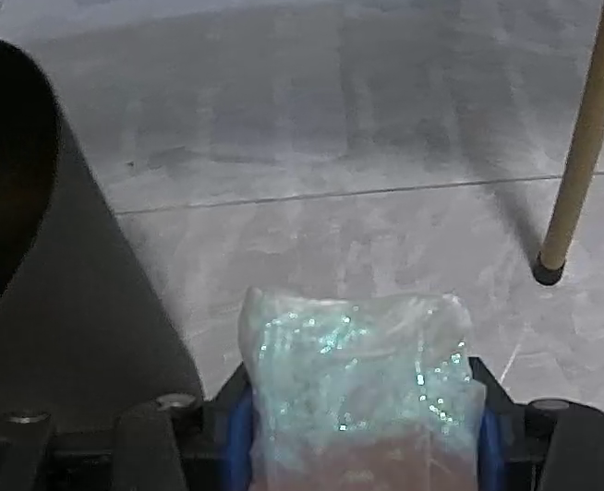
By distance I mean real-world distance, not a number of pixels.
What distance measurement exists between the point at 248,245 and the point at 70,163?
0.981 feet

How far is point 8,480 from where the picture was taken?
0.244 feet

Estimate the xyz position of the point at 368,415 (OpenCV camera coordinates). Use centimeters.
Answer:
(1.0, 2.8, 10.9)

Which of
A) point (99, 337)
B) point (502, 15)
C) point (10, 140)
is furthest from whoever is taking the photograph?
point (502, 15)

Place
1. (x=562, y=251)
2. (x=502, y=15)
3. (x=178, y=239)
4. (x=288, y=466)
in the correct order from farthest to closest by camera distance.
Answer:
(x=502, y=15) → (x=178, y=239) → (x=562, y=251) → (x=288, y=466)

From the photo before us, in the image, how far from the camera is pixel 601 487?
0.229 ft

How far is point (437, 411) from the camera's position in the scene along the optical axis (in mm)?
108

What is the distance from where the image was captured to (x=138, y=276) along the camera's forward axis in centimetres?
35.1

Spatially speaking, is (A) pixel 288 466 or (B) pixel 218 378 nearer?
(A) pixel 288 466

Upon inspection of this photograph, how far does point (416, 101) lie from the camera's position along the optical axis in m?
0.613

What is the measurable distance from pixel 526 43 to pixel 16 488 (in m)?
0.664

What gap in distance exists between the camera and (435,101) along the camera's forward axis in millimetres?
608

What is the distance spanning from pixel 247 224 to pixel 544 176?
25.3 cm

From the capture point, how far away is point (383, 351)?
0.118m

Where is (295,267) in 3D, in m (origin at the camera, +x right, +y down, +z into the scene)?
(-0.005, 0.017, 0.533)

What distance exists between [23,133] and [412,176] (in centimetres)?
32.5

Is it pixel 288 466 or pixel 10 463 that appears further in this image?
pixel 288 466

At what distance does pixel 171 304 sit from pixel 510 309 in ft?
0.848

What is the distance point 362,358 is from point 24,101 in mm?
273

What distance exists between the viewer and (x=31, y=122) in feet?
1.109

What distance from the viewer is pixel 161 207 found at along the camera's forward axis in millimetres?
579

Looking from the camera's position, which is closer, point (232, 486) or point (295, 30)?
point (232, 486)

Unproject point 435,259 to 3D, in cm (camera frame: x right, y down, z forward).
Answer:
(10.3, 1.1, 52.3)
